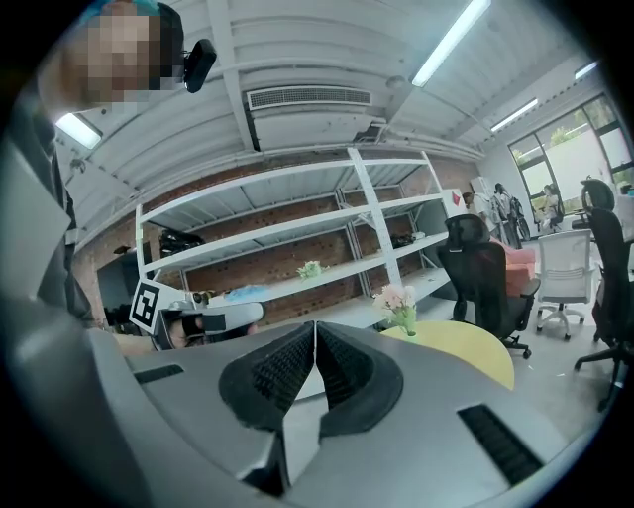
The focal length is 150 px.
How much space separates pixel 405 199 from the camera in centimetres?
119.5

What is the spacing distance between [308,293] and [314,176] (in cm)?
118.0

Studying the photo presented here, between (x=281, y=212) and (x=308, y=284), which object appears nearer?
(x=308, y=284)

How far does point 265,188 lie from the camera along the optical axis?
3.896ft

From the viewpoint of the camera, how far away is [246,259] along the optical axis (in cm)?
152.2

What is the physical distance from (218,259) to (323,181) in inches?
52.89

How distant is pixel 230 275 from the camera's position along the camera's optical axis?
1.47 meters

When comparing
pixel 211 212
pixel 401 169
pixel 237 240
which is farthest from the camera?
pixel 401 169

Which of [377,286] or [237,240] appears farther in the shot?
[377,286]

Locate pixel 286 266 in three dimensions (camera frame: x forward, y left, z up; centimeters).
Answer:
(158.9, 33.9, -16.5)

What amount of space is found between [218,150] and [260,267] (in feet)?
5.45

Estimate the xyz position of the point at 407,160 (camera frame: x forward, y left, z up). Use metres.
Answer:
(1.273, -0.923, 0.938)

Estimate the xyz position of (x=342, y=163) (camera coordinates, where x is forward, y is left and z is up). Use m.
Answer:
(1.107, -0.195, 0.712)

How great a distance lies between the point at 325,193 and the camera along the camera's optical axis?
1.67 meters

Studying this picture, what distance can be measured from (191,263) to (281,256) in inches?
35.47

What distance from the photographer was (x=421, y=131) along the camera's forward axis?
1973 millimetres

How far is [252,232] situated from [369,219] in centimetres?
94.8

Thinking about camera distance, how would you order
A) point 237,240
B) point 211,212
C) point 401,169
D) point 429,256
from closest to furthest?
point 237,240 < point 211,212 < point 401,169 < point 429,256

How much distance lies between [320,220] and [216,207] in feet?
3.26

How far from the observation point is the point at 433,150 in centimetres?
206.5

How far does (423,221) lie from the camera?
1.69 meters

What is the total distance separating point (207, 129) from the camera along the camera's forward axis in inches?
46.49

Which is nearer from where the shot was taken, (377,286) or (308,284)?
(308,284)
